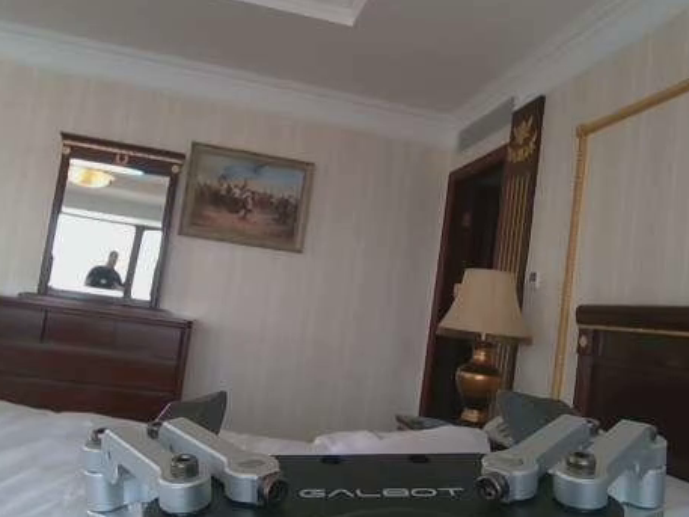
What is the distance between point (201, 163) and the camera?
3.691 meters

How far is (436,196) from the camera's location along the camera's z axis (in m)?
4.053

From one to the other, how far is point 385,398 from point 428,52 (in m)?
2.128

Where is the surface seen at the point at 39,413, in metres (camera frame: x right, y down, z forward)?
(-0.841, 0.429, 1.610)

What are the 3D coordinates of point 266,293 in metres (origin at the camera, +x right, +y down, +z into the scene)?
(-0.495, 0.219, 3.740)

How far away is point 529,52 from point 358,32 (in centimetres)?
87.8

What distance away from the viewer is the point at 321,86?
12.546 ft

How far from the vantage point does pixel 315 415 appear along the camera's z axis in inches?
147.64

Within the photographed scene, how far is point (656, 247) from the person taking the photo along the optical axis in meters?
2.053

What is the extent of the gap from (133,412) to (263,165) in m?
1.676

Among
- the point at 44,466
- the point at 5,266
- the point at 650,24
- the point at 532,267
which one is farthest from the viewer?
the point at 5,266

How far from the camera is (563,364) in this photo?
2451 mm

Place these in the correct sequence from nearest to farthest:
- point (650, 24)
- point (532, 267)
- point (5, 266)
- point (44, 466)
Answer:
point (44, 466)
point (650, 24)
point (532, 267)
point (5, 266)

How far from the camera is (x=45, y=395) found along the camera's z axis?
297.8 cm

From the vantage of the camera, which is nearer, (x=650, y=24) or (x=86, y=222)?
(x=650, y=24)

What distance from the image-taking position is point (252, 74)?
3754 mm

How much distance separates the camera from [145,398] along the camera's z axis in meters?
3.093

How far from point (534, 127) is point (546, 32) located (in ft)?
1.450

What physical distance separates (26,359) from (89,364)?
1.011 ft

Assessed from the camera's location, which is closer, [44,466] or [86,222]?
[44,466]

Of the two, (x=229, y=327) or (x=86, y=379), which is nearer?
(x=86, y=379)

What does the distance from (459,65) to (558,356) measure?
1.706 meters

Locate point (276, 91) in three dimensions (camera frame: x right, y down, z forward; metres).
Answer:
(-0.438, -1.077, 3.840)
